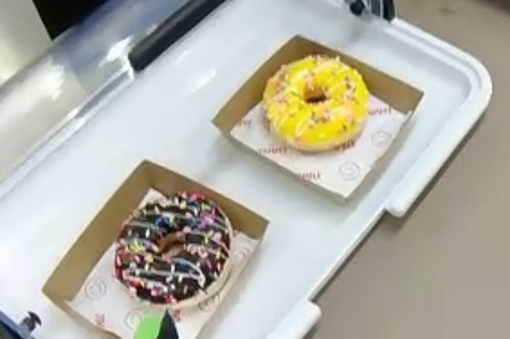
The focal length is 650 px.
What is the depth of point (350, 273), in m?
0.508
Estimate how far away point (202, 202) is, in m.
0.499
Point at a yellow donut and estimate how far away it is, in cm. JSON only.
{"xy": [318, 98], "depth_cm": 58.7}
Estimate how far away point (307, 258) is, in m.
0.506
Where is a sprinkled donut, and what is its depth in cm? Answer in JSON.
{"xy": [173, 247], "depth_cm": 47.4}
